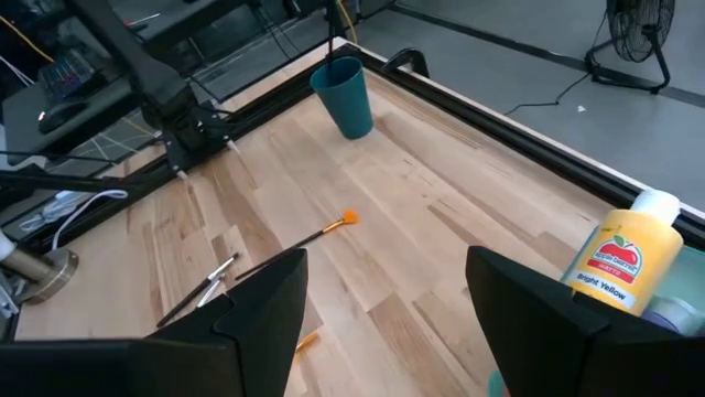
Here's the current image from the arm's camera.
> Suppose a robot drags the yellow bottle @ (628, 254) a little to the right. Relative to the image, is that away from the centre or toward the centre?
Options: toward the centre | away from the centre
away from the centre
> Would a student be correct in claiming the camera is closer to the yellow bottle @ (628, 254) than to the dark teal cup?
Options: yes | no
yes
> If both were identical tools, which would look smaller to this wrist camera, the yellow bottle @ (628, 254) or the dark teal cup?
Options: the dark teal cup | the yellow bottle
the dark teal cup
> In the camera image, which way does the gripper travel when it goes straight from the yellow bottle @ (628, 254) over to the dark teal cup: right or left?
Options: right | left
left
